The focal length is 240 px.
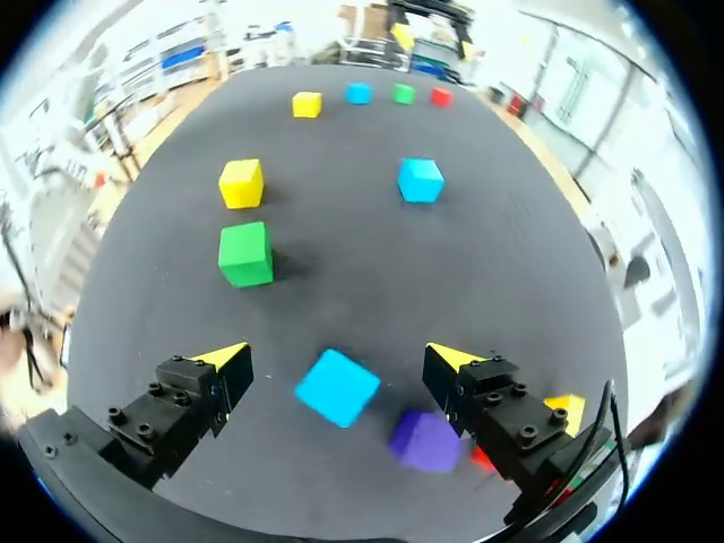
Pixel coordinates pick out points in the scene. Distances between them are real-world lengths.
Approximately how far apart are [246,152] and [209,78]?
4167mm

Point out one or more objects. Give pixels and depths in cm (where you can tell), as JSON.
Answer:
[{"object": "red cube", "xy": [485, 458]}, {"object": "yellow cube", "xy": [563, 408]}, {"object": "green cube", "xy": [246, 252], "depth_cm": 13.5}, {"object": "purple cube", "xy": [425, 439], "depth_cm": 8.8}]

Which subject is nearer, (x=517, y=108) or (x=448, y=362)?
(x=448, y=362)

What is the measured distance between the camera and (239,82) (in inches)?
15.54

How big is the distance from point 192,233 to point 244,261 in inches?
3.44

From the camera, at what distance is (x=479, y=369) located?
6.6 centimetres

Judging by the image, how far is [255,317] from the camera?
14.6 centimetres

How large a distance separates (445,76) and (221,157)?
431.5 centimetres

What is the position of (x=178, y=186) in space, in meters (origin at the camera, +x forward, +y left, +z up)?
(0.205, 0.183, 0.084)

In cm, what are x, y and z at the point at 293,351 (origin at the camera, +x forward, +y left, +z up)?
(13.7, 3.2, -5.4)

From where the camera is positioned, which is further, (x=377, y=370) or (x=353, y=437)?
(x=377, y=370)

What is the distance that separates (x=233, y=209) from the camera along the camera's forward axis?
191 mm

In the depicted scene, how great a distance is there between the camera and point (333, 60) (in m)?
2.756

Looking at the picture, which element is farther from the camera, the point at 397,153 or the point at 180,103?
the point at 180,103

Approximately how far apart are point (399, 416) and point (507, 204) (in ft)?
0.831

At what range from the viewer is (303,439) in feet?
0.358

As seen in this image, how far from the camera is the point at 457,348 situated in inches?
5.67

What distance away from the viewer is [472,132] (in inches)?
12.73
